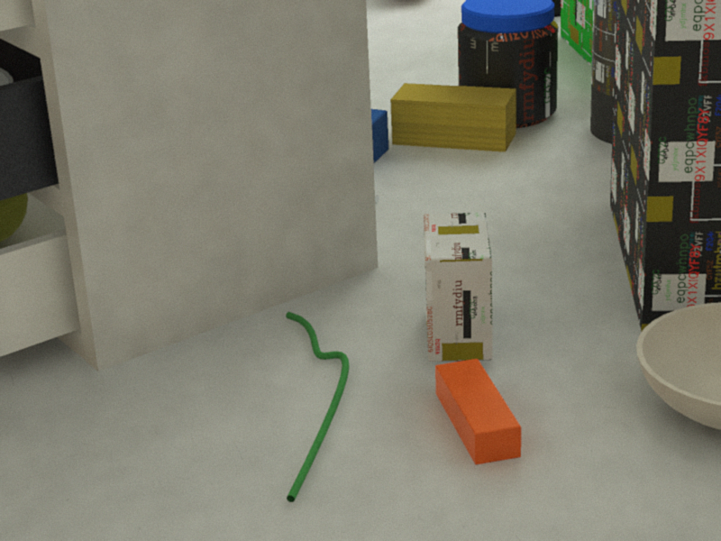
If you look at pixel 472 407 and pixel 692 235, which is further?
pixel 692 235

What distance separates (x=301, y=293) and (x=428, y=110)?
0.274m

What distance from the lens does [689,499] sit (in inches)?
27.15

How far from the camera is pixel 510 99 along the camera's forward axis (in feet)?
3.671

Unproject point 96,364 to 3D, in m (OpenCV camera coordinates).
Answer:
(-0.155, 0.055, 0.830)

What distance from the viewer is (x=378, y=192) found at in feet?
3.465

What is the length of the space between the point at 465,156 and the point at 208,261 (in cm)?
32.5

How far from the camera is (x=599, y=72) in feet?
3.648

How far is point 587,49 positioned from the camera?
4.290 feet

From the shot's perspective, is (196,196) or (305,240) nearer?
(196,196)

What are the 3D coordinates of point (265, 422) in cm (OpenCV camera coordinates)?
(-5.2, 8.3, 77.2)

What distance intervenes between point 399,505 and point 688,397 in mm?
156

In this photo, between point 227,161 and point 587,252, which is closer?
point 227,161

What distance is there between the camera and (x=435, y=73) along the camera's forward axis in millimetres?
1306

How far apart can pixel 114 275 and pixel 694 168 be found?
0.336m

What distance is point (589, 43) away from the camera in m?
1.298

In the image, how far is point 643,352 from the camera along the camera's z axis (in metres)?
0.762
